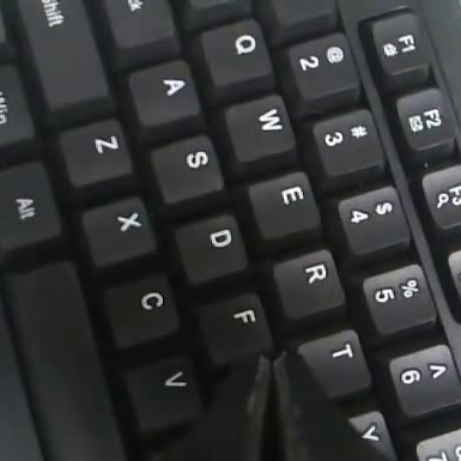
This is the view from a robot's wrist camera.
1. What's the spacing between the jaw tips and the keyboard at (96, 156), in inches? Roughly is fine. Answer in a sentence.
Distance from the claw tips to the keyboard at (96, 156) is estimated at 3 in.
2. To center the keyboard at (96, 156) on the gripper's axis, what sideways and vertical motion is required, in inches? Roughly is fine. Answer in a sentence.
The sideways and vertical offset from the gripper's axis to the keyboard at (96, 156) is 2 in left and 2 in up.
